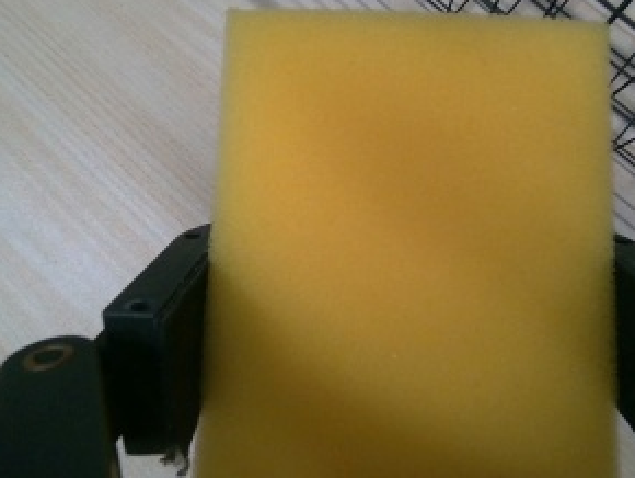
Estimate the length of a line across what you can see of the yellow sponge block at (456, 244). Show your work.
Actual size ≈ 6.5 cm
Edge pixels: (211, 244), (612, 244)
Size in the image = 612 − 211 = 401 px
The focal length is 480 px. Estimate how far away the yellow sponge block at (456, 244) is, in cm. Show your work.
Depth = focal length × actual size / size in the image = 480 × 6.5 / 401 = 7.8 cm
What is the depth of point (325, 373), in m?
0.074
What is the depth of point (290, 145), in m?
0.076
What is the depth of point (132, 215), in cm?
14.8
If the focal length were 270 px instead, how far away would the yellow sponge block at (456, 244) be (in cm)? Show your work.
Depth = focal length × actual size / size in the image = 270 × 6.5 / 401 = 4.4 cm
